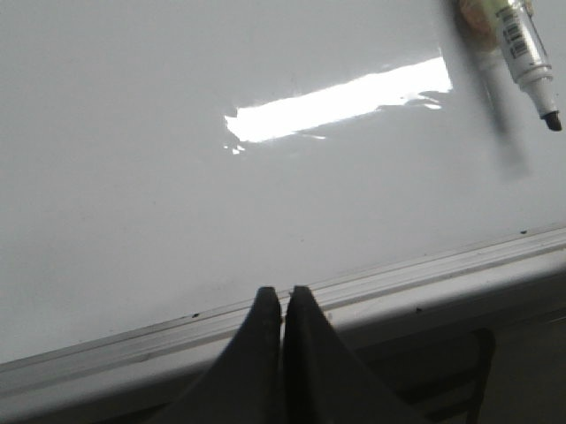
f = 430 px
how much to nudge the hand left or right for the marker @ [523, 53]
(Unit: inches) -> Right 4.0 in
